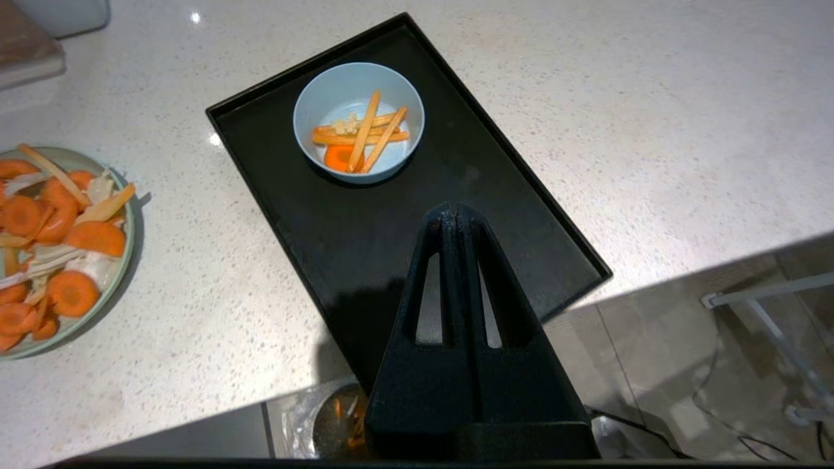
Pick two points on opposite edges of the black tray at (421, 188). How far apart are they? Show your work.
Real size ≈ 24.6 cm
Edge pixels: (292, 262), (507, 140)
Size in pixels = √((507 - 292)² + (262 - 140)²) = 247 px
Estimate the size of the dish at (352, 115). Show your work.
Real size ≈ 11.9 cm
Edge pixels: (306, 85), (411, 154)
Size in pixels = √((411 - 306)² + (154 - 85)²) = 126 px
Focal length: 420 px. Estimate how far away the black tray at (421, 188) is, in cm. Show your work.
Depth = focal length × real size / size in pixels = 420 × 24.6 / 247 = 41.8 cm
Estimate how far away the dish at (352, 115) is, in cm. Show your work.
Depth = focal length × real size / size in pixels = 420 × 11.9 / 126 = 39.7 cm
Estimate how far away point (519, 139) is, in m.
0.454
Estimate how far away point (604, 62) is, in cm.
48.9
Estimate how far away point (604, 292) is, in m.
0.404
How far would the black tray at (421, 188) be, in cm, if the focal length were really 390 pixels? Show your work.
Depth = focal length × real size / size in pixels = 390 × 24.6 / 247 = 38.8 cm
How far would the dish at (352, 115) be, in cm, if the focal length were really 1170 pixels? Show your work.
Depth = focal length × real size / size in pixels = 1170 × 11.9 / 126 = 110.5 cm
